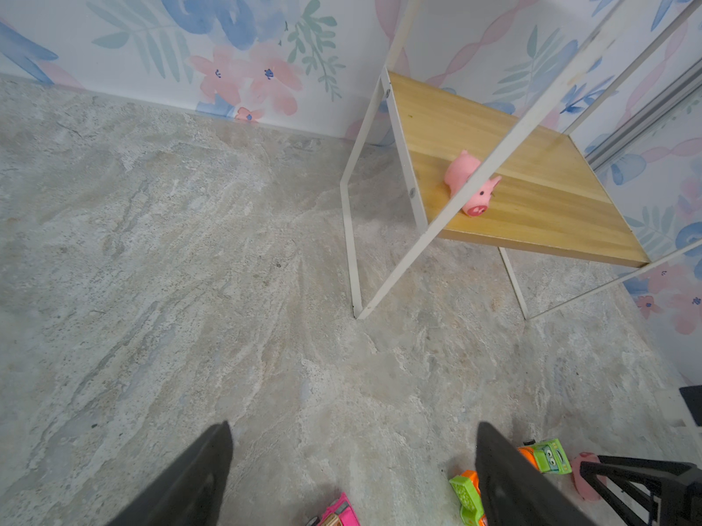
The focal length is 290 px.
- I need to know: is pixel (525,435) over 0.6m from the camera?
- no
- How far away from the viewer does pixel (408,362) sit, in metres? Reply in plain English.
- 0.344m or so.
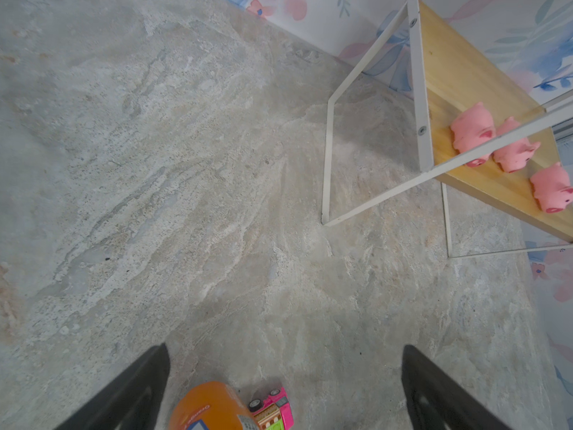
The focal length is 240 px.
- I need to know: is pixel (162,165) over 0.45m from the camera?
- no
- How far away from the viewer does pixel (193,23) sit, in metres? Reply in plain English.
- 0.322m or so.
